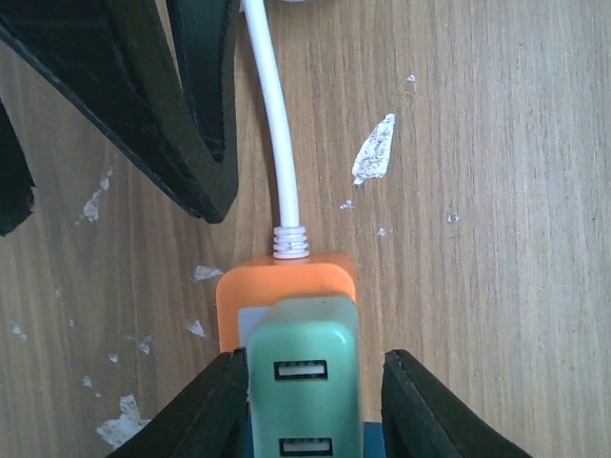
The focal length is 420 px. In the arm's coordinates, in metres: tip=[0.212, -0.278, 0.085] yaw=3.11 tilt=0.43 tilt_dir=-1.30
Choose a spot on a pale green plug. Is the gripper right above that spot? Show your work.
Pale green plug: pixel (302, 347)
Where the gripper would land: (314, 376)
Error right in the picture: about -0.002 m
Error up in the picture: about 0.007 m
Picture right, in the arm's axes = (cos(yaw), sin(yaw)) = (cos(3.11), sin(3.11)) = (-1.000, 0.032)
Picture up, in the arm's axes = (-sin(yaw), cos(yaw)) = (-0.032, -1.000)
Move = error right * picture right + error up * picture up = -0.002 * (-1.000, 0.032) + 0.007 * (-0.032, -1.000) = (0.002, -0.007) m
Goal = tip + move = (0.212, -0.278) + (0.002, -0.007) = (0.214, -0.285) m
Distance to move = sqrt(0.002^2 + (-0.007)^2) = 0.007 m
Lined up (within 0.02 m)? 0.007 < 0.02, so yes
